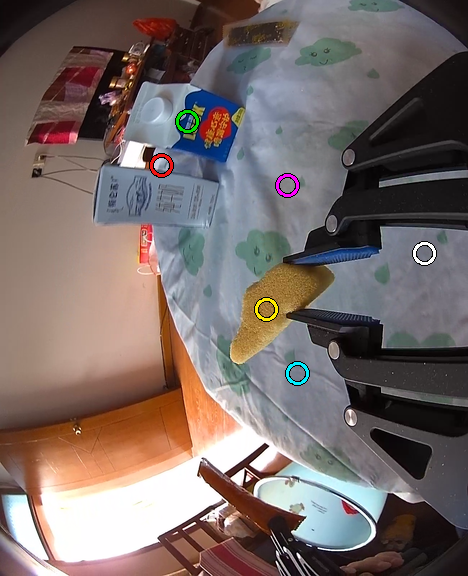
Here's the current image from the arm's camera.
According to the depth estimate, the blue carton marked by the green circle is 16.4 centimeters from the camera.
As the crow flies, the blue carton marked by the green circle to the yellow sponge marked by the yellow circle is 18.9 centimeters.
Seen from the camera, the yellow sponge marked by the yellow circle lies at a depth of 11.9 centimeters.
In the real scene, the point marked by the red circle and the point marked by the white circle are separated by 36.8 centimeters, point to point.
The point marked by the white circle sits 9.9 centimeters from the camera.
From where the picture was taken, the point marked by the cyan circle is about 17.5 centimeters away.
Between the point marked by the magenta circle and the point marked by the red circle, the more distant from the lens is the point marked by the red circle.
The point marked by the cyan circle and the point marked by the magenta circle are 15.8 centimeters apart.
